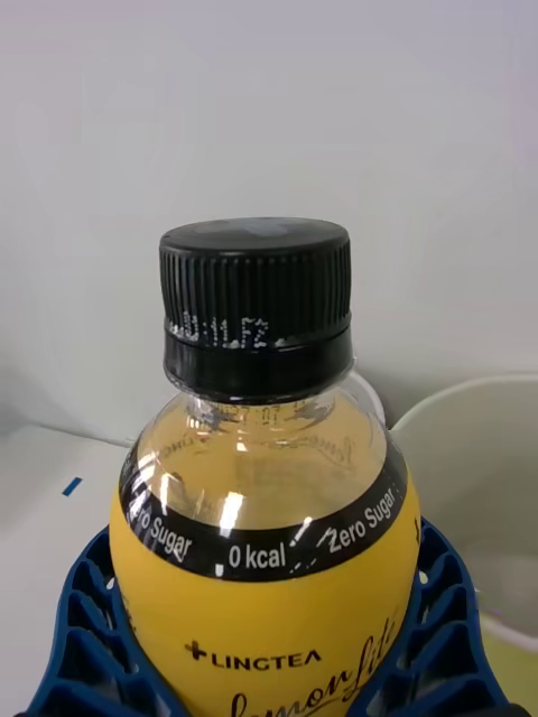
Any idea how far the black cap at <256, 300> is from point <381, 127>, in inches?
11.4 in

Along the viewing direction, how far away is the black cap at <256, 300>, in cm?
7.0 cm

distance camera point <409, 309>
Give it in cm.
37.2 cm

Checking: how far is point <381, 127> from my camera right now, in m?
0.302 m

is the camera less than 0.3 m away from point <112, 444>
no

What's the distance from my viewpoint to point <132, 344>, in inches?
22.5 in

